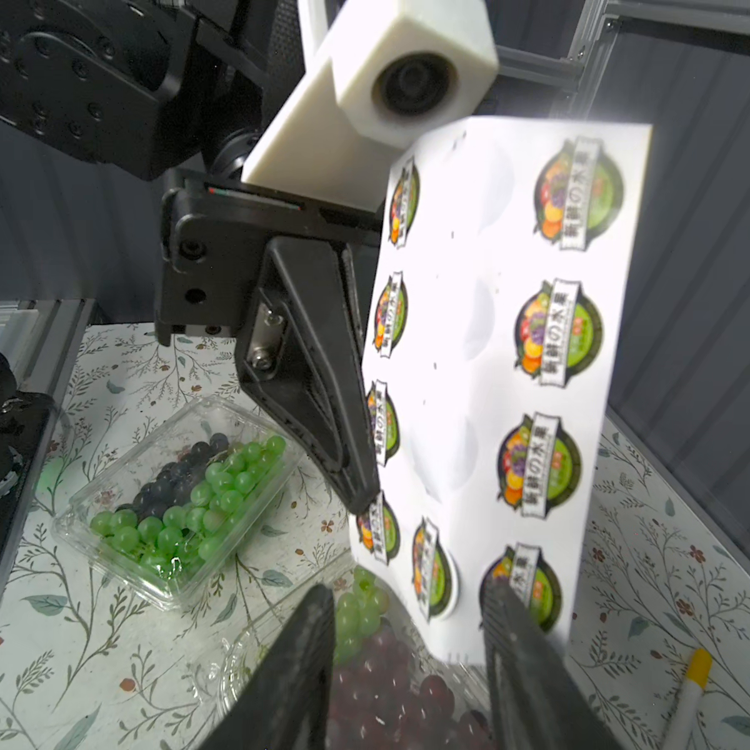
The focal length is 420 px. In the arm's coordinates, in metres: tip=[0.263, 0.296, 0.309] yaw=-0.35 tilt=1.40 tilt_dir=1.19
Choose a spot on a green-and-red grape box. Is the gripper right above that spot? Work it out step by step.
Green-and-red grape box: at (160, 519)
Where the gripper would land: (413, 619)
Offset right in the picture ≈ -0.171 m
Offset up in the picture ≈ 0.170 m
Picture right, in the arm's axes = (cos(yaw), sin(yaw)) = (cos(-0.35), sin(-0.35)) = (0.939, -0.343)
Picture up, in the arm's axes = (-sin(yaw), cos(yaw)) = (0.343, 0.939)
Move = offset right × picture right + offset up × picture up = -0.171 × (0.939, -0.343) + 0.170 × (0.343, 0.939) = (-0.102, 0.218) m
Target = tip + move = (0.263, 0.296) + (-0.102, 0.218) = (0.161, 0.514) m
Distance to move = √((-0.102)² + 0.218²) = 0.241 m
Lined up (within 0.02 m)? 0.241 ≥ 0.02, so no
